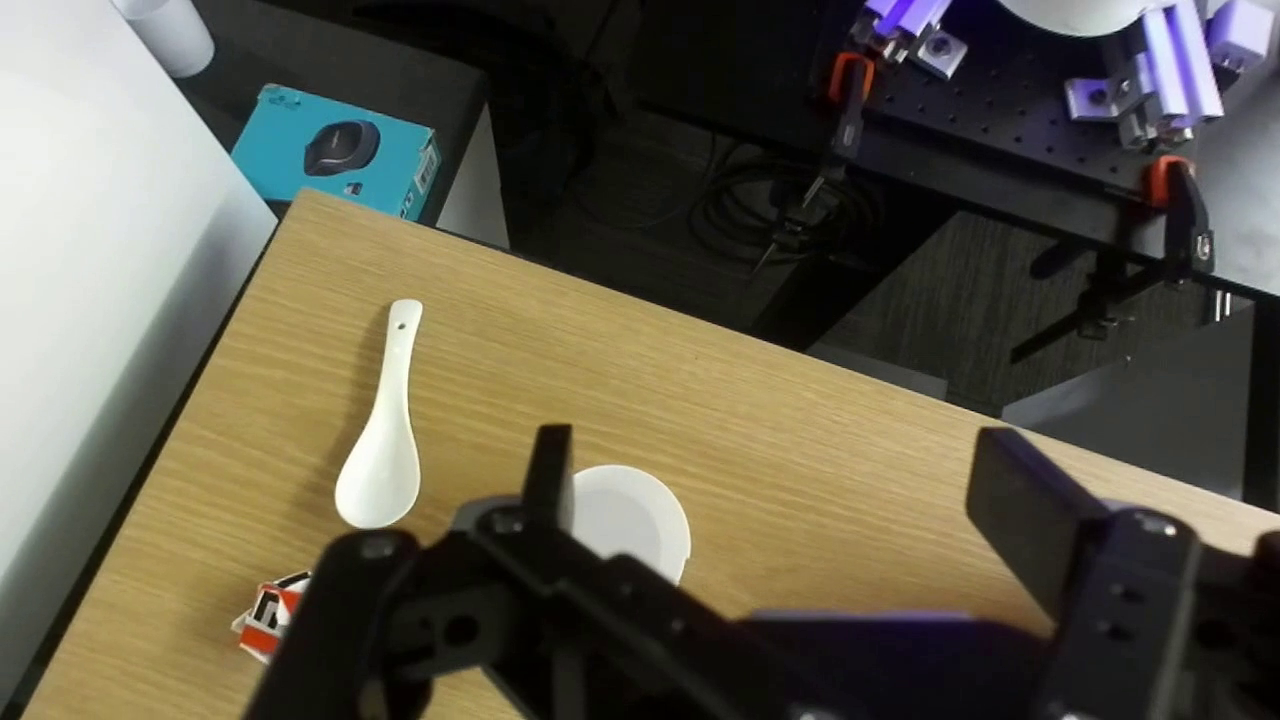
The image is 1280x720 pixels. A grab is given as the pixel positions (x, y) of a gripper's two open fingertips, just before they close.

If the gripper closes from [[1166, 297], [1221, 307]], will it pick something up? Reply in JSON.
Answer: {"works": false, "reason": "misses"}

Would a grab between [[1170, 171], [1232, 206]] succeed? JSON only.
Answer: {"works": false, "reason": "finger_hits_object"}

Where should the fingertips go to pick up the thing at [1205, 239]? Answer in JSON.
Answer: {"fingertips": [[1155, 203], [1217, 240]]}

